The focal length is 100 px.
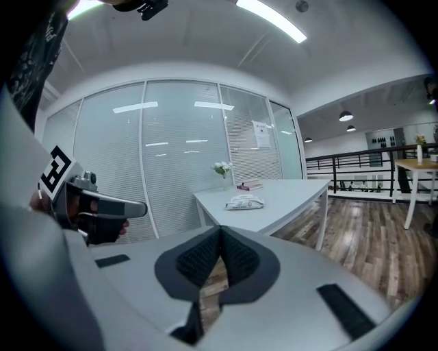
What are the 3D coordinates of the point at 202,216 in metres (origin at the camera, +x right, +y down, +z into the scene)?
(-0.221, 0.493, 1.210)

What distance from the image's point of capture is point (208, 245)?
0.257 ft

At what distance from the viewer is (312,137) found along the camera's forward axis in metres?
2.780

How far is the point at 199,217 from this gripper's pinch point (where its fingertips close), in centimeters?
124.3

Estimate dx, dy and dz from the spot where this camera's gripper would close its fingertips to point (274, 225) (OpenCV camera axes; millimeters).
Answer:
(204, 127, 227)

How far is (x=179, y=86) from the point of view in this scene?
46.53 inches

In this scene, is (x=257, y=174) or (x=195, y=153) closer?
(x=195, y=153)

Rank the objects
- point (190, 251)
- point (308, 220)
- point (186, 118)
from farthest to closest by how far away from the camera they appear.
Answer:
point (308, 220) → point (186, 118) → point (190, 251)

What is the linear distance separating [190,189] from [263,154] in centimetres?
133.3

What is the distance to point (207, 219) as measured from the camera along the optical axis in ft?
4.080

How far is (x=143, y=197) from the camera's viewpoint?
1.027 meters

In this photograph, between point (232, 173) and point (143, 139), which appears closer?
point (143, 139)

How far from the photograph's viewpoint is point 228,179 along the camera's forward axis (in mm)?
1423

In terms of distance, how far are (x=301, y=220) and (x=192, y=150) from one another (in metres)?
2.056

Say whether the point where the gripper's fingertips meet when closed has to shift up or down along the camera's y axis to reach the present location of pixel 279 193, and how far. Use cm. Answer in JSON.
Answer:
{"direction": "down", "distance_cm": 6.8}

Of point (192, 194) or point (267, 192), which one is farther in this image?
point (192, 194)

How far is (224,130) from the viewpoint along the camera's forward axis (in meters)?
1.421

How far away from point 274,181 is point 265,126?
122.1cm

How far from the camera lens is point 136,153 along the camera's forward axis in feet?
3.278

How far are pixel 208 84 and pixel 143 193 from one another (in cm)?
185.0

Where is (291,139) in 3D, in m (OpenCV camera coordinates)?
(1.762, -0.908, 2.197)

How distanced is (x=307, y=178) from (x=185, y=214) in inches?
117.40

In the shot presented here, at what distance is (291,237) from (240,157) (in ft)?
4.424

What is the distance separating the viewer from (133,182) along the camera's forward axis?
98.3 centimetres

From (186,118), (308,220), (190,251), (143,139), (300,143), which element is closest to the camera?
(190,251)

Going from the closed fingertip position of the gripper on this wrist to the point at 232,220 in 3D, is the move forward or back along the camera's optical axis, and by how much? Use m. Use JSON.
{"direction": "forward", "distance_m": 0.309}

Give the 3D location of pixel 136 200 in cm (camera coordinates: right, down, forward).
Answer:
(-97.4, 28.5, 99.4)
